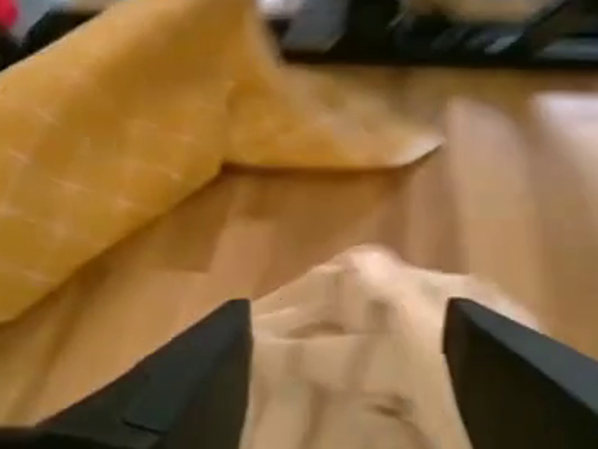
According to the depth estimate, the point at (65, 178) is 33.5 centimetres from the camera.
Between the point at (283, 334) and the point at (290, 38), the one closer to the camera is the point at (283, 334).
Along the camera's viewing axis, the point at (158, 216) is 39.1 centimetres out.
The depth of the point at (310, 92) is 51.1 centimetres.
